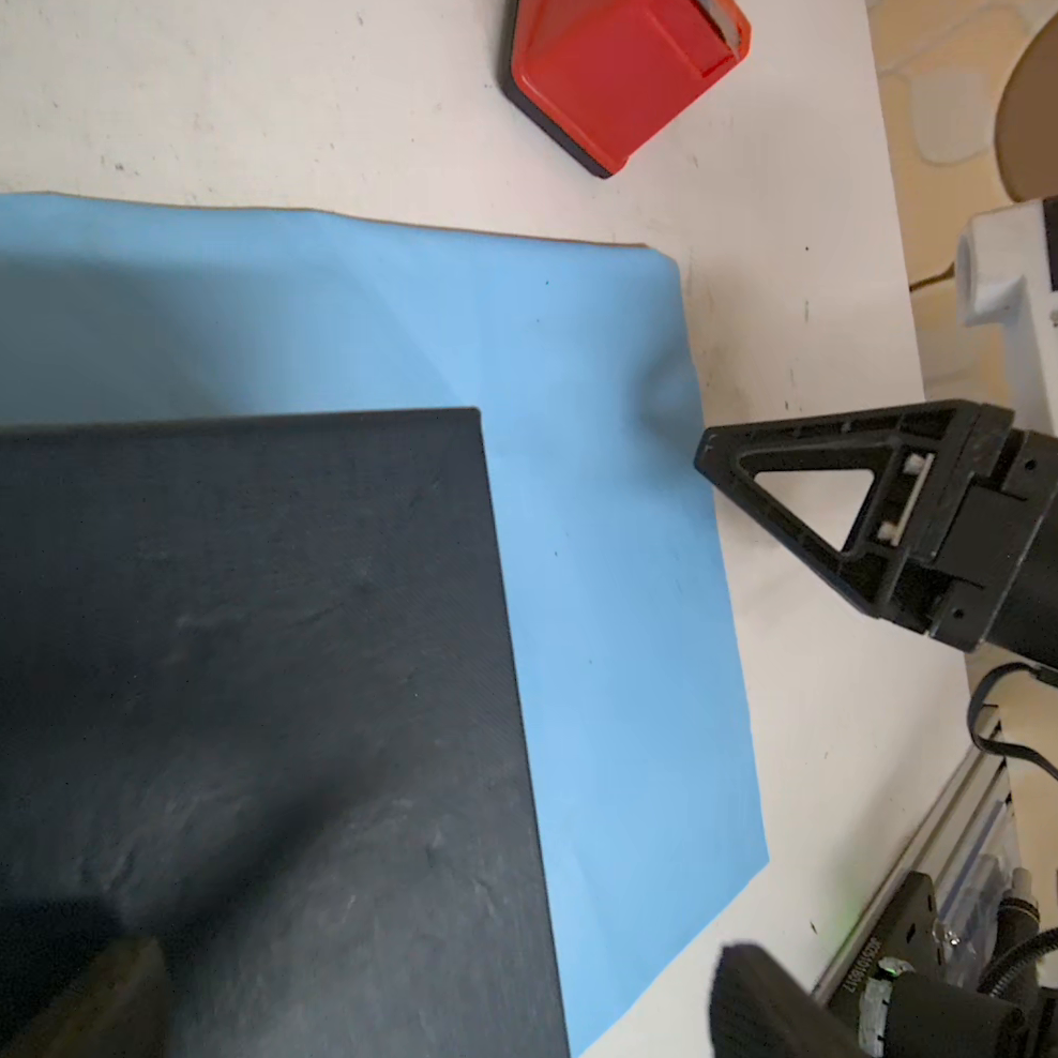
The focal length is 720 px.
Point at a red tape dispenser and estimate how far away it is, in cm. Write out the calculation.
Location: (631, 28)
Endpoints: (508, 56), (743, 56)
Size in pixels = 743 − 508 = 235 px
Real size ≈ 7.8 cm
Depth = focal length × real size / size in pixels = 720 × 7.8 / 235 = 23.9 cm
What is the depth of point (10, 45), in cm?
15.9
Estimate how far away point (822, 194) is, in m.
0.425
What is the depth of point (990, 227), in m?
0.259
